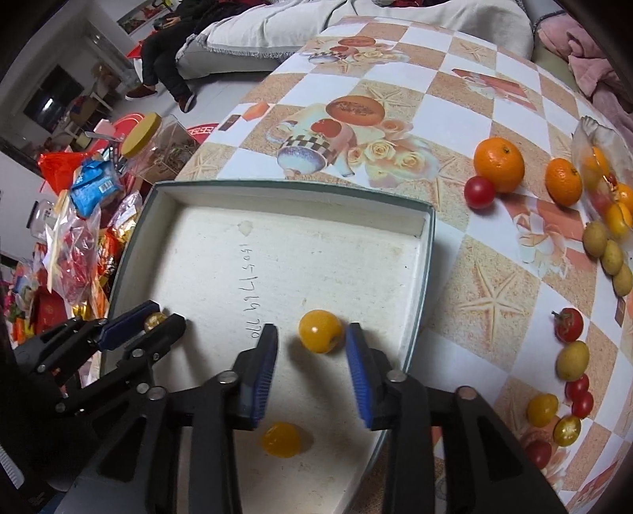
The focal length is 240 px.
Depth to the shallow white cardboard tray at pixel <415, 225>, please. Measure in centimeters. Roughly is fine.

12 centimeters.

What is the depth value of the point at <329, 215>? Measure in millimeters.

Roughly 145 millimeters.

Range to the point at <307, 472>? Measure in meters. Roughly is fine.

0.11 meters, roughly.

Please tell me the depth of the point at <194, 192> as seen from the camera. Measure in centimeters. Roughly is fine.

Approximately 16 centimeters.

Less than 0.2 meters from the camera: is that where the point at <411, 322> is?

yes

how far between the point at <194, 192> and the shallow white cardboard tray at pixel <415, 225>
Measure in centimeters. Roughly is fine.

Looks like 16 centimeters.

